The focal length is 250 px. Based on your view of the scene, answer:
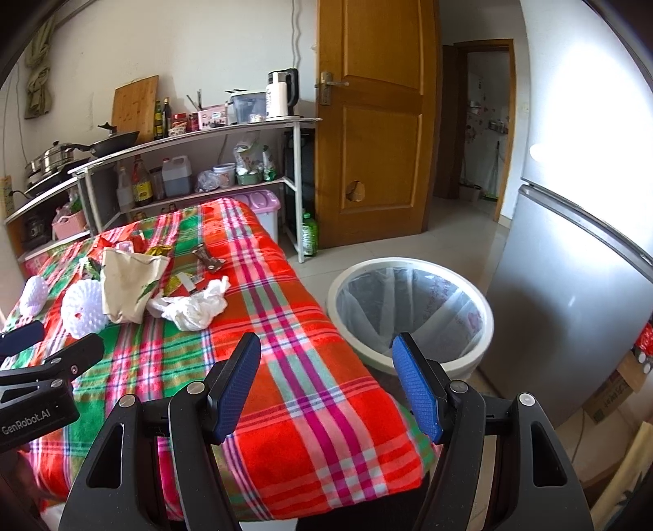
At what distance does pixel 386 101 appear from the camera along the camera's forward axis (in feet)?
3.60

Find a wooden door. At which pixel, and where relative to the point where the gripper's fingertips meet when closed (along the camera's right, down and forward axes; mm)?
[372, 123], offset (249, -843, 1018)

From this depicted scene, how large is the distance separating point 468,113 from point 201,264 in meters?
3.44

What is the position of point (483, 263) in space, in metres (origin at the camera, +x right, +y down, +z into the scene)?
(1.021, -0.075, 1.394)

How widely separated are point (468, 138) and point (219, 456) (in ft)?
11.49

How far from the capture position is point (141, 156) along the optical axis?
3.290ft

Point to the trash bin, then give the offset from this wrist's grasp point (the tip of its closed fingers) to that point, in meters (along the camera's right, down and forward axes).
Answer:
(412, 311), offset (0.168, 0.033, 0.331)

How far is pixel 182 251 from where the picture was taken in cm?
36.0

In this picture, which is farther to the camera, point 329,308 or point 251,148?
point 251,148

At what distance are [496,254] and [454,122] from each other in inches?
66.33

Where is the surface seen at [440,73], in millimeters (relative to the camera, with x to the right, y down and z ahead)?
(737, -1281, 1086)

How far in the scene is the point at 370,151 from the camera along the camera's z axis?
1.24 metres

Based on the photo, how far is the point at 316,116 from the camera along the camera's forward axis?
1049 mm

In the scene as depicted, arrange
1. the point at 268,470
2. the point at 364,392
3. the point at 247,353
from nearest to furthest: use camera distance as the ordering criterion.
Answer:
the point at 247,353, the point at 268,470, the point at 364,392

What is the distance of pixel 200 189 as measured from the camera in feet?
3.91

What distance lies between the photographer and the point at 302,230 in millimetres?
1260

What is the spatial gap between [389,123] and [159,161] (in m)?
1.29

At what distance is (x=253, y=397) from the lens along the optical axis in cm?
16.5

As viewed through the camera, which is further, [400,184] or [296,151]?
[400,184]
